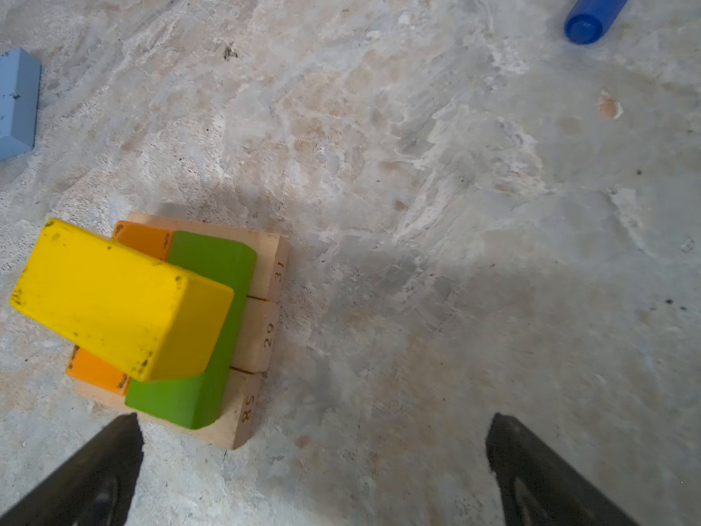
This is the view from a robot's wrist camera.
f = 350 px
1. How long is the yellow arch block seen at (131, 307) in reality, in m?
Around 0.063 m, longest side.
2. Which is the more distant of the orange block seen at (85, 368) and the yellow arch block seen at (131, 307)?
The orange block lies farther out.
